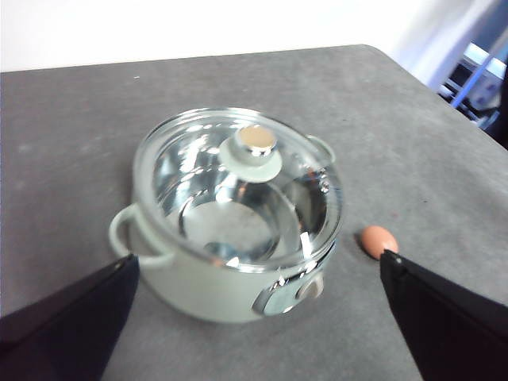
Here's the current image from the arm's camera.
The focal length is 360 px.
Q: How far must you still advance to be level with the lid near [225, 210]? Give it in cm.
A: Around 35.4 centimeters forward.
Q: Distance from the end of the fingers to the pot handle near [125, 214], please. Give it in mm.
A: 259 millimeters.
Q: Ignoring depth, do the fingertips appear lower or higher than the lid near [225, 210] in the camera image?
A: The fingertips are lower in the camera image.
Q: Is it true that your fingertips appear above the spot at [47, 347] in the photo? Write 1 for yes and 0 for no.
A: 1.
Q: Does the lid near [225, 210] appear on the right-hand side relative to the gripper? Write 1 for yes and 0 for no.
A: 0
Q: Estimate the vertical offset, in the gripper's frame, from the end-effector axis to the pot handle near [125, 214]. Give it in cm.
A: Move the gripper 7.5 centimeters down.
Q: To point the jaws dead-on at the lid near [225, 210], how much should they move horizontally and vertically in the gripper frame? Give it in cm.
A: Shift 4.9 centimeters left and 13.3 centimeters down.
